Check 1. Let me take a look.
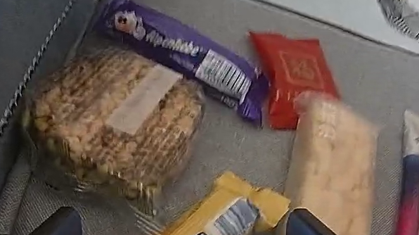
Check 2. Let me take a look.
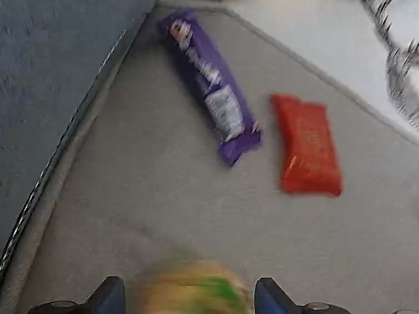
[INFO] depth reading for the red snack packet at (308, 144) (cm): 28
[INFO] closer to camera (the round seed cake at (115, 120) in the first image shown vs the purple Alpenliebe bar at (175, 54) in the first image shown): round seed cake
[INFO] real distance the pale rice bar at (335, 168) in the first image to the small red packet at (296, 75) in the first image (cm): 8
